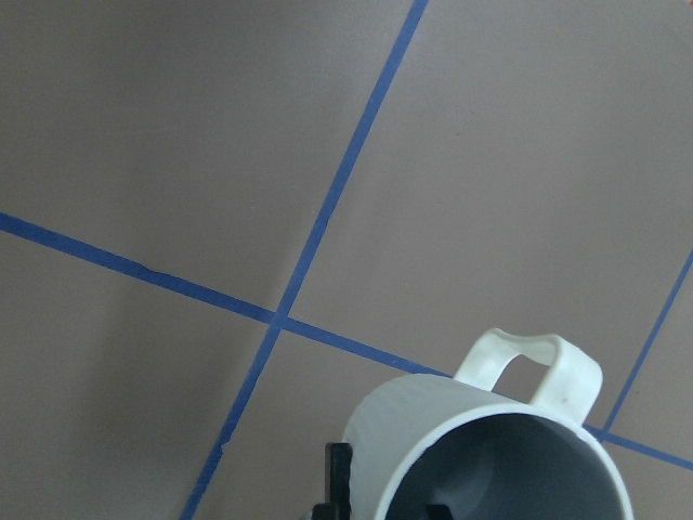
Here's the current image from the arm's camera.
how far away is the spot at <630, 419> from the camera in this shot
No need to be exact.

549 mm

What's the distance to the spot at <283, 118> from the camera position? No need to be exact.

339 mm

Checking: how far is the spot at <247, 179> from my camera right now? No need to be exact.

339 mm

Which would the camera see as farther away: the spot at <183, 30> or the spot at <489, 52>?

The spot at <489, 52>

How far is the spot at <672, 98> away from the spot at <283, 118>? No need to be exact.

376 mm

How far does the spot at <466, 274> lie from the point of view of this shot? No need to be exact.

424 mm

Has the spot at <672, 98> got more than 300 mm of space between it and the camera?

Yep

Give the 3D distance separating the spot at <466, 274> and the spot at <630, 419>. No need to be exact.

293 mm

